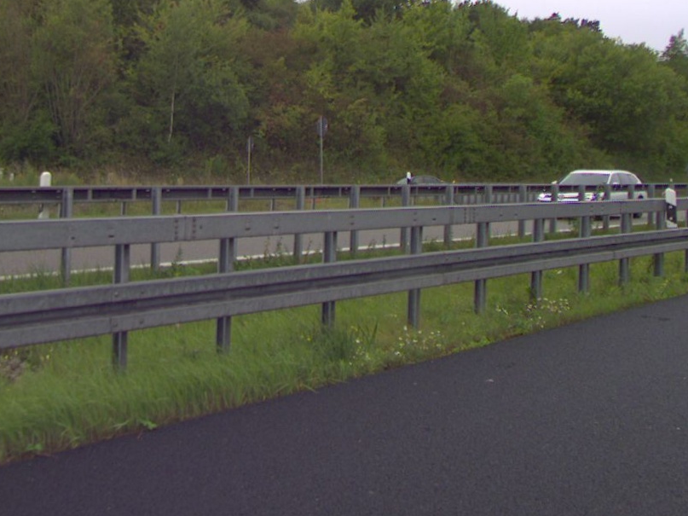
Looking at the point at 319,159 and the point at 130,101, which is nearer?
the point at 130,101

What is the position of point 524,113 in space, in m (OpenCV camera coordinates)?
(12.82, -10.27, 65.54)

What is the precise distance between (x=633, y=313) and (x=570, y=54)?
74.0 m

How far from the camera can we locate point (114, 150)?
144 ft

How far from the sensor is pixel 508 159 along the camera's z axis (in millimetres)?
61394

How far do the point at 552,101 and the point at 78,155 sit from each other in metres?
37.7

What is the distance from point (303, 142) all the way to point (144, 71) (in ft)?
34.3

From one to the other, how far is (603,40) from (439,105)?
24358 millimetres

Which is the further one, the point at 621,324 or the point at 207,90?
the point at 207,90

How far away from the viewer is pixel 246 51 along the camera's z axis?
52.0 metres

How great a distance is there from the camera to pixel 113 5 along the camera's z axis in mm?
51965

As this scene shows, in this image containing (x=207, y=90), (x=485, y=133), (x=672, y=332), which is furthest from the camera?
(x=485, y=133)

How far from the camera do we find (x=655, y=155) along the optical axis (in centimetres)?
7780

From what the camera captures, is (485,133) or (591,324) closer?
(591,324)

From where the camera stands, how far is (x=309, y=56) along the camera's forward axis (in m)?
56.6

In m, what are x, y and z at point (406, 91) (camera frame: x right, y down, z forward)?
(4.14, -11.03, 59.95)

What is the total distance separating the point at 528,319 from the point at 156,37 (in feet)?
129

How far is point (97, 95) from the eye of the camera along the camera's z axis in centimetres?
4754

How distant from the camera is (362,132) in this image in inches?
2061

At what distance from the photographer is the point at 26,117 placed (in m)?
41.6

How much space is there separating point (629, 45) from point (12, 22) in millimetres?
53104

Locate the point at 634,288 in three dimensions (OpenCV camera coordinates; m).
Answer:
(3.39, 0.31, 11.33)

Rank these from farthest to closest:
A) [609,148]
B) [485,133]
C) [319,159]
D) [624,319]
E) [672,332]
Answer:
[609,148] > [485,133] > [319,159] > [624,319] > [672,332]
